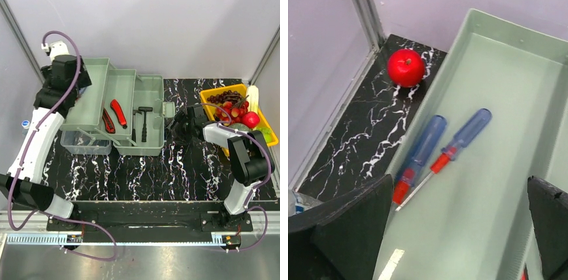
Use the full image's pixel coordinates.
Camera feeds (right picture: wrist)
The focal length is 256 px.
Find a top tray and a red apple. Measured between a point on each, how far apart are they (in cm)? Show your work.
Top tray: pixel (513, 119), depth ≈ 34.4 cm
Red apple: pixel (406, 68), depth ≈ 51.5 cm
Difference in the image plane ≈ 21.8 cm
Depth difference = 51.5 − 34.4 = 17.1 cm
Distance = √(difference in the image plane² + depth difference²) = √(21.8² + 17.1²) = 27.7 cm
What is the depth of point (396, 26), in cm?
59.2
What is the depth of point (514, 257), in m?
0.28
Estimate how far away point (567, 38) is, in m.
0.46
